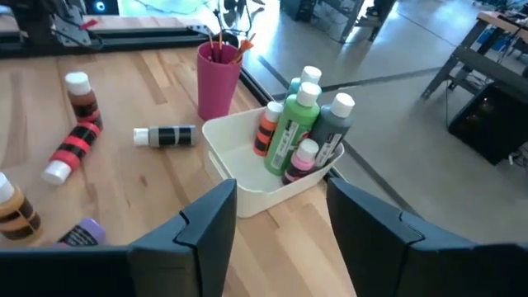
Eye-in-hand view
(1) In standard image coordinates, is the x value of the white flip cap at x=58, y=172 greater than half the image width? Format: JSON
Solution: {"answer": "no"}
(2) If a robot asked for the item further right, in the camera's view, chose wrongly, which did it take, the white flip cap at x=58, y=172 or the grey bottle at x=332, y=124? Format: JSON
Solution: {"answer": "the white flip cap"}
